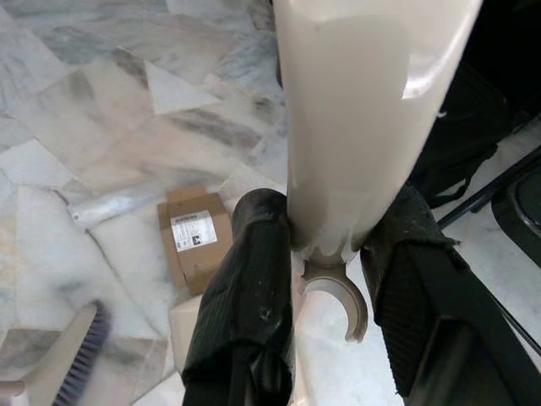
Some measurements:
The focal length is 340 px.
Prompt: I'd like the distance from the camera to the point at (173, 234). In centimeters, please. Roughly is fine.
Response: 77 cm

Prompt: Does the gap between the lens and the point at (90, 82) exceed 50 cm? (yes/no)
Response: yes

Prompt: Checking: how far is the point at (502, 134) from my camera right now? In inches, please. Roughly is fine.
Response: 35 in

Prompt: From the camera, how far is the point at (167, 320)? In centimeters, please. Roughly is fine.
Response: 73 cm

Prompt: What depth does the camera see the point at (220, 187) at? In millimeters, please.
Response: 924 mm

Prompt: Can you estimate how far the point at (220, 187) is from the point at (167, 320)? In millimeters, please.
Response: 360 mm

